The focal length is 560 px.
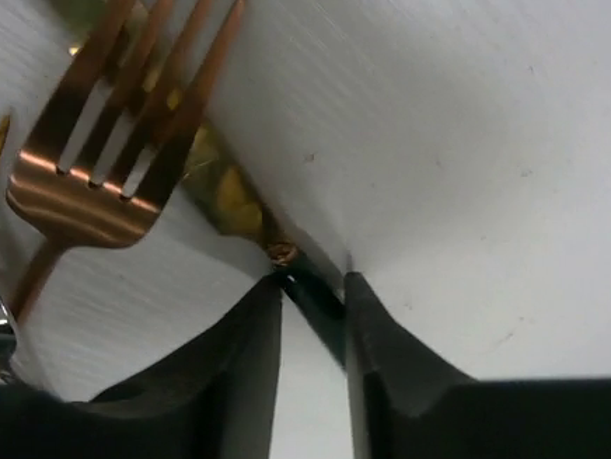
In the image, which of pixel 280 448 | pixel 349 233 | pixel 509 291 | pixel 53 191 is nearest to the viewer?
pixel 53 191

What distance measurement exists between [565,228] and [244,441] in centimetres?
10.8

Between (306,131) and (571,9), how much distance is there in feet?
0.203

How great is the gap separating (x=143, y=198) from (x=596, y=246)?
129mm

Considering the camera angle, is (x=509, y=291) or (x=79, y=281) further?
(x=509, y=291)

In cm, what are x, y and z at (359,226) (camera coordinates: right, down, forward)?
(1.4, -0.1, 14.5)

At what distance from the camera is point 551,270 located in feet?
0.543

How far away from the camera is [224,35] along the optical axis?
10.5cm

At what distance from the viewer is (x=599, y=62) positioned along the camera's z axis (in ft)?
0.396

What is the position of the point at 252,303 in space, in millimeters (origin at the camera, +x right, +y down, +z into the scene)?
(-11, 16, 120)

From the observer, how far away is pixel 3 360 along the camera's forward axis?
0.141 m

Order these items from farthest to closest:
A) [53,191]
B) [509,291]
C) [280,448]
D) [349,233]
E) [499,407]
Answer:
[280,448] → [509,291] → [349,233] → [53,191] → [499,407]

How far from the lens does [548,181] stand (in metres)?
0.142

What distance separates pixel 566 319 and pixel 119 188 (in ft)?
0.490

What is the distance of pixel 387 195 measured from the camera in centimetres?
13.9

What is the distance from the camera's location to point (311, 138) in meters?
0.126

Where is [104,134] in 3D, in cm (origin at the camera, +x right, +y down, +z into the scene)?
(-3.7, -1.8, 10.4)

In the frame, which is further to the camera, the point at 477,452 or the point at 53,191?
the point at 53,191

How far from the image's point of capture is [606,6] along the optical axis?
0.368 feet

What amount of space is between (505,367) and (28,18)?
0.584 feet

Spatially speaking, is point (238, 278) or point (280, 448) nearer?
point (238, 278)

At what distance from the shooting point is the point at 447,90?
121 millimetres

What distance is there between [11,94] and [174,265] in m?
0.056
